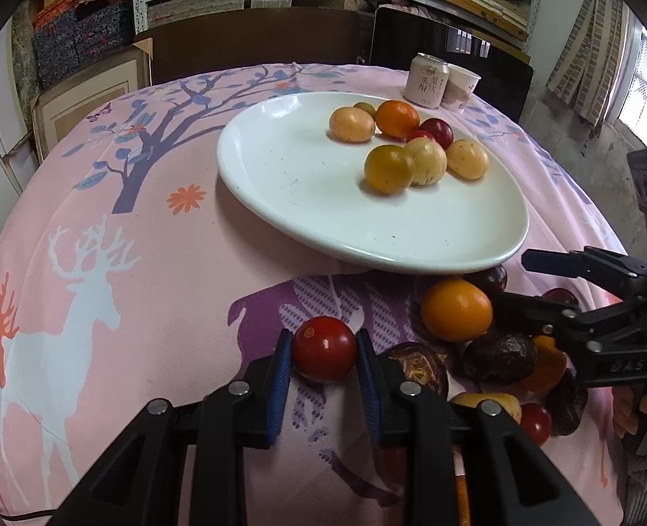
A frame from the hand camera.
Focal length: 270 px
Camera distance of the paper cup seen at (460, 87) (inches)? 13.6 inches
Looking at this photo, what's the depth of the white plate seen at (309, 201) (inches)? 7.1 inches
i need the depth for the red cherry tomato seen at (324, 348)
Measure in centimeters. 10.6 centimeters
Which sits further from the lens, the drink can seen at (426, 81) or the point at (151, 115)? the drink can seen at (426, 81)
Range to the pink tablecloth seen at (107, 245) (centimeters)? 15.3 centimeters
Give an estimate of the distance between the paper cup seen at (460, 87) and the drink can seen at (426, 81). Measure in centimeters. 7.4 centimeters
